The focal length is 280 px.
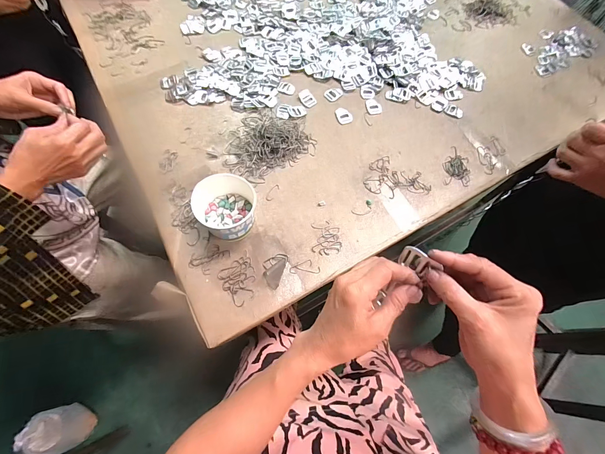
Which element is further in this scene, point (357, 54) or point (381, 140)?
point (357, 54)

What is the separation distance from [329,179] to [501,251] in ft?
1.951

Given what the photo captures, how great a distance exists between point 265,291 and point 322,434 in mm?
202

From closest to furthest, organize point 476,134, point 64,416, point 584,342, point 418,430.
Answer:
point 418,430, point 476,134, point 64,416, point 584,342

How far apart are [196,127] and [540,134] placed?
71.6 centimetres

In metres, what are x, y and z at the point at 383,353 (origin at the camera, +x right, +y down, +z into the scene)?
(0.203, 0.315, 0.699)

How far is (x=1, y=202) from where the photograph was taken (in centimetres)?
38.6

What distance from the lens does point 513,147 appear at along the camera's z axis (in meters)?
0.577

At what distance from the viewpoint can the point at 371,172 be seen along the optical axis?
21.45 inches

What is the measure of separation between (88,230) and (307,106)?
20.78 inches

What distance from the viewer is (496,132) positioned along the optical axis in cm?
59.8

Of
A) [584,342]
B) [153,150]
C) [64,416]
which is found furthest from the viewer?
[584,342]

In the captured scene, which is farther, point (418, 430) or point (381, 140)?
point (381, 140)

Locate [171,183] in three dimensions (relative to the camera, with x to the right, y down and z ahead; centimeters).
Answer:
(-23.7, -7.8, 50.5)

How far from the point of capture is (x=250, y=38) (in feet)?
2.186

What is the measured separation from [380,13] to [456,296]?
750 mm

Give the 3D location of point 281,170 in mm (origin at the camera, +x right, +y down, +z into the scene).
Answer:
(-40, -108, 535)

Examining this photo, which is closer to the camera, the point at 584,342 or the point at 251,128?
the point at 251,128

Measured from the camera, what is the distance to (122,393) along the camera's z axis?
103.6 cm

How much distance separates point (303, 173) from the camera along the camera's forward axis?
1.759 feet

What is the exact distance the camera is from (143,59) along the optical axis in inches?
24.75

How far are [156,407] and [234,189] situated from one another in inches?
39.48

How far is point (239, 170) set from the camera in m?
0.528
